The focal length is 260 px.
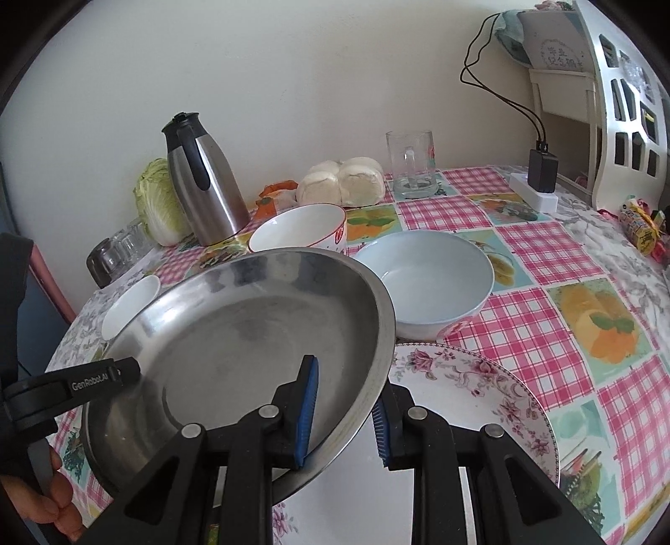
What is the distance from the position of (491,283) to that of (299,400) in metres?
0.146

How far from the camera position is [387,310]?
127mm

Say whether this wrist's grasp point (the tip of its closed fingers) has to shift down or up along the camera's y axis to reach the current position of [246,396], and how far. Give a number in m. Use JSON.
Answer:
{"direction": "down", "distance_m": 0.025}

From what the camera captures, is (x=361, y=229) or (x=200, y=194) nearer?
(x=361, y=229)

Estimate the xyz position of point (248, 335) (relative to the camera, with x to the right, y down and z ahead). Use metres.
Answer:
(-0.069, 0.030, 0.185)

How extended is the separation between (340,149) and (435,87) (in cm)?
28.1

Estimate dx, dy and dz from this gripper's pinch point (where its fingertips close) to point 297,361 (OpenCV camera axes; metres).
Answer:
(-0.028, 0.004, 0.027)

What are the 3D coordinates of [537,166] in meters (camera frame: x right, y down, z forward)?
(0.310, -0.202, 0.274)

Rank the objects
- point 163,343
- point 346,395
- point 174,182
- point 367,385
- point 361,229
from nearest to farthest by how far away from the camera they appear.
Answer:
point 367,385, point 346,395, point 163,343, point 361,229, point 174,182

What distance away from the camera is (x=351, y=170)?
374 mm

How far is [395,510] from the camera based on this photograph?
10.7 centimetres

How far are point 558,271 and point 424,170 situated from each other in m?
0.263

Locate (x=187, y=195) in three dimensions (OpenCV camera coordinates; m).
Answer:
(-0.285, -0.189, 0.396)

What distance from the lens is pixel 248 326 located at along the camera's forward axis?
192 mm

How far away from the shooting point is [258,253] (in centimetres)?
21.8

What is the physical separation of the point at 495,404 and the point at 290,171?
61.3 centimetres

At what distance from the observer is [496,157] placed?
50.4 cm

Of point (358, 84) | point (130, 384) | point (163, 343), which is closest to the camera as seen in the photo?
point (130, 384)

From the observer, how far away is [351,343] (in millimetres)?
147

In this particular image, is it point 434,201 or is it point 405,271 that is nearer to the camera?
point 405,271

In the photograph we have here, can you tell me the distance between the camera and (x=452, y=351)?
0.509ft

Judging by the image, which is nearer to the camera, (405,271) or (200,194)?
(405,271)

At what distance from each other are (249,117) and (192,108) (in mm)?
168

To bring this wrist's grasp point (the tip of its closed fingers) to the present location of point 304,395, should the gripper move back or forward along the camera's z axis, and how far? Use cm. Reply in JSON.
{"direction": "back", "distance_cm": 4.2}

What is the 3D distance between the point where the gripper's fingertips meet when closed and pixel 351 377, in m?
0.008

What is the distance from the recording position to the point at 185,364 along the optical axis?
17.2cm

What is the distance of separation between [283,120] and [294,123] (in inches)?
1.03
